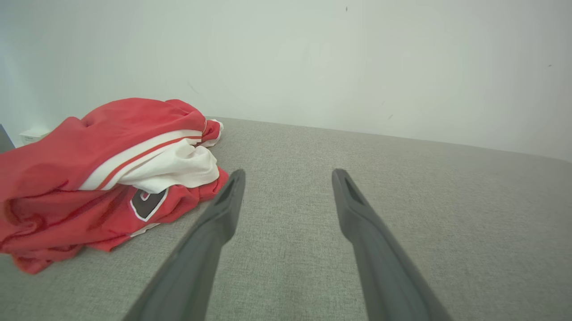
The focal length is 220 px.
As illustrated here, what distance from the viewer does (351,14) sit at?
51.4cm

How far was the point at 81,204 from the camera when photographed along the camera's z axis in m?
0.18

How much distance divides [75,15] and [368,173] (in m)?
0.85

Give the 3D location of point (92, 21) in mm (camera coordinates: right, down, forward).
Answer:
(-531, -406, 553)

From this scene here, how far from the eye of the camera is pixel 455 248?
22.2 cm

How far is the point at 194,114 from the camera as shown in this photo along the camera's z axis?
270 mm

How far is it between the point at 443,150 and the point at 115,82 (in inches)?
34.92

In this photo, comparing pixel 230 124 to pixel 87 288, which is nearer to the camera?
pixel 87 288

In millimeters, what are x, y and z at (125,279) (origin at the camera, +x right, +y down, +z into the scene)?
(-138, 94, 178)

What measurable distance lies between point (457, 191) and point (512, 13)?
54.3 cm

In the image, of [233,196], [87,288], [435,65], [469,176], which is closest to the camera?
[233,196]

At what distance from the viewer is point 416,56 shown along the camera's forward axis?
21.63 inches

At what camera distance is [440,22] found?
0.51m

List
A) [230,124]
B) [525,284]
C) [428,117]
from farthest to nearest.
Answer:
[428,117] > [230,124] > [525,284]

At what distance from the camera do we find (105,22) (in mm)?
552

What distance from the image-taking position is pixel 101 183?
0.17 m

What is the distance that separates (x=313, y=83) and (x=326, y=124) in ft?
0.42

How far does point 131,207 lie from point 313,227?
0.592ft

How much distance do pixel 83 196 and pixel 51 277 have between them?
79 mm

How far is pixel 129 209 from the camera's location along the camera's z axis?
0.661 feet

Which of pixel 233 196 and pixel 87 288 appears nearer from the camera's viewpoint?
pixel 233 196

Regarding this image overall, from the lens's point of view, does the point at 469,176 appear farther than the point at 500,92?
No

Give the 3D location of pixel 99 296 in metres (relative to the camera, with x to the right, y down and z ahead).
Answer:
(-0.153, 0.103, 0.167)
